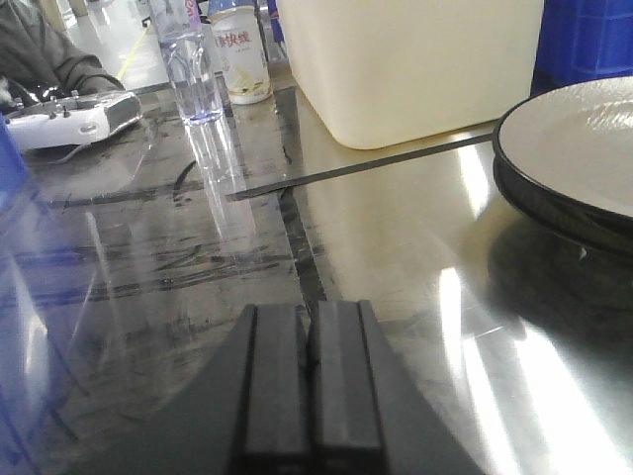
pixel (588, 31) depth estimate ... 50 cm
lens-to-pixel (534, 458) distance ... 23 cm
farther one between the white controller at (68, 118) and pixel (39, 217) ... the white controller at (68, 118)
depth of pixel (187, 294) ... 37 cm
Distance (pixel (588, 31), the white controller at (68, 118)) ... 59 cm
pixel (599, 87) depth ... 39 cm
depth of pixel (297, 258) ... 39 cm
